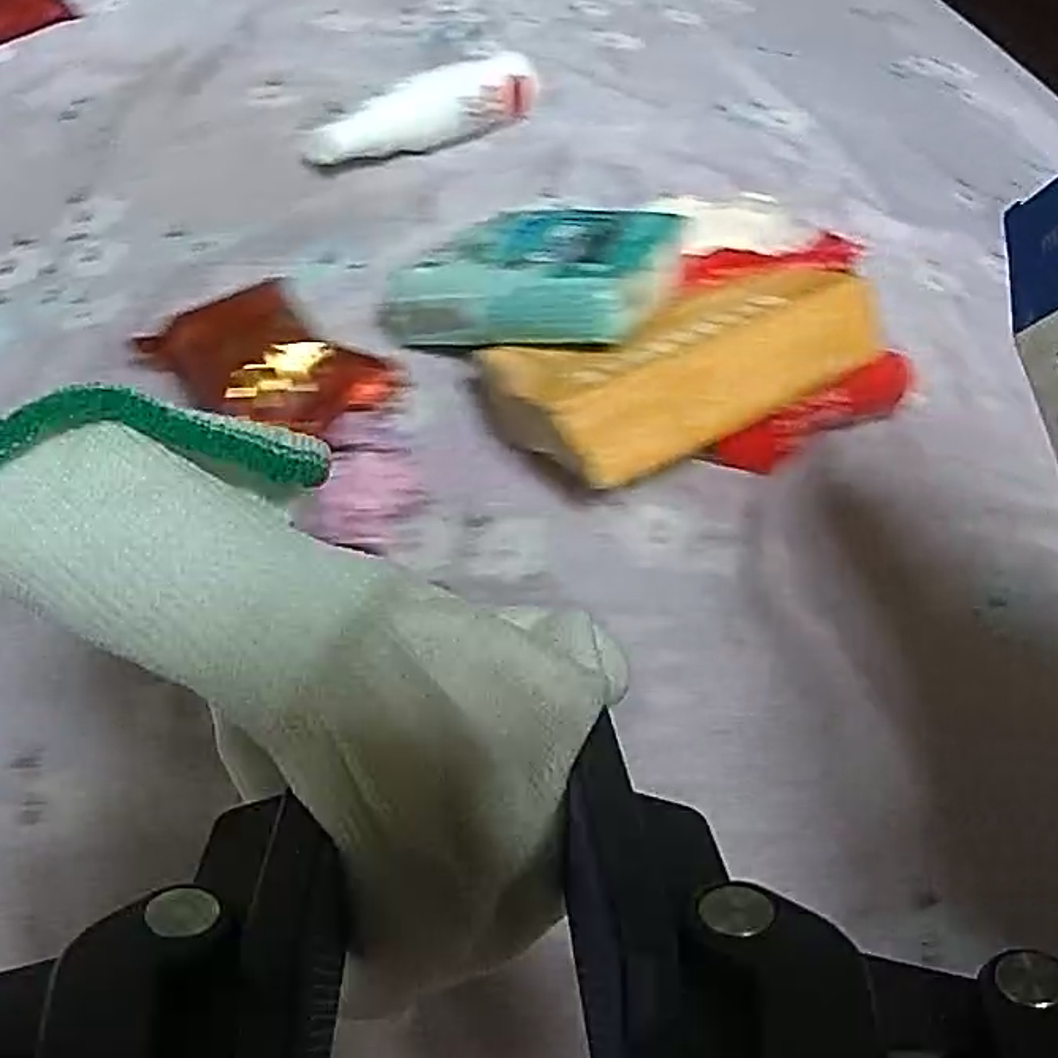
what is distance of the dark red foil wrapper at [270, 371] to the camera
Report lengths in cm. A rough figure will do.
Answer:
Approximately 24 centimeters.
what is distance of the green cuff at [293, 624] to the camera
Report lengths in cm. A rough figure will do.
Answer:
Approximately 10 centimeters.
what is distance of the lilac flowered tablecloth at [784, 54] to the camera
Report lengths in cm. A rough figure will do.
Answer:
Approximately 47 centimeters.
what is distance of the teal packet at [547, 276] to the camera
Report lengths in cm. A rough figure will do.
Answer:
Approximately 26 centimeters.
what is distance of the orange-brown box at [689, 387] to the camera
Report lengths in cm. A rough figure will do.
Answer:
Approximately 24 centimeters.
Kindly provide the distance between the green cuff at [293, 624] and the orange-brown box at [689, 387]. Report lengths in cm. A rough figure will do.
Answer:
It's about 17 centimeters.
